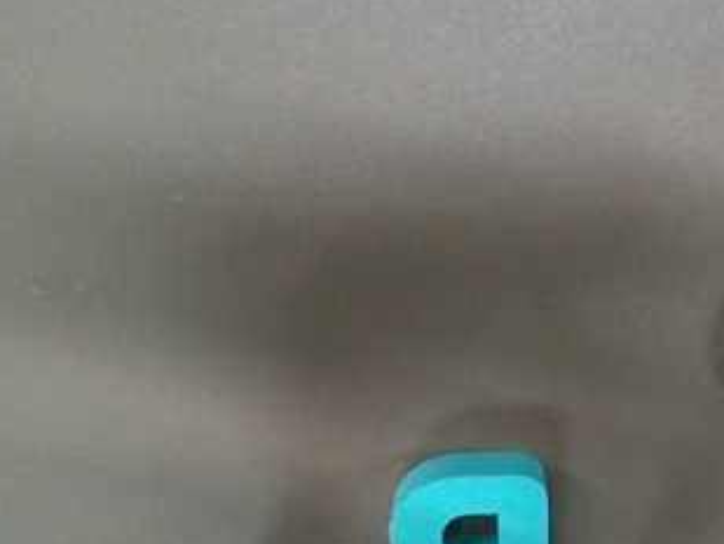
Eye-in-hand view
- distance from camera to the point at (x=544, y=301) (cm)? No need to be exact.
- 14 centimetres
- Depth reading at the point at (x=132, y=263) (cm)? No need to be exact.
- 14 centimetres
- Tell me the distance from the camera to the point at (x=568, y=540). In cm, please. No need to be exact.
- 15 centimetres
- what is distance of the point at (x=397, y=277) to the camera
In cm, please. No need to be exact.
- 14 centimetres
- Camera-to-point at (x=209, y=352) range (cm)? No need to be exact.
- 15 centimetres
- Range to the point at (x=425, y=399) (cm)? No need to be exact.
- 14 centimetres
